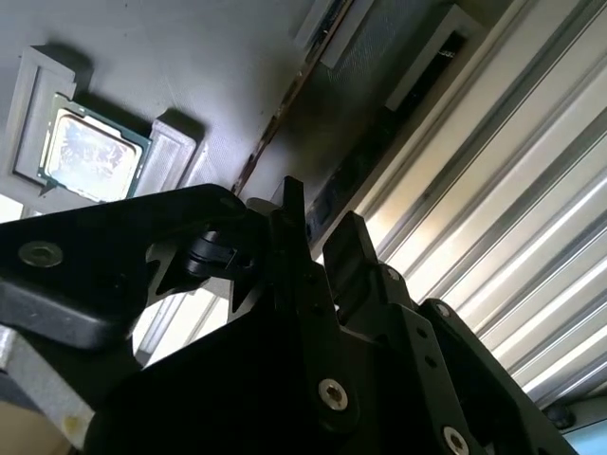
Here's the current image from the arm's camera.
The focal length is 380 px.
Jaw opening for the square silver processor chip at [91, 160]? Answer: approximately 3.2 cm
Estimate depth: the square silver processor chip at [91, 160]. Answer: approximately 14.6 cm
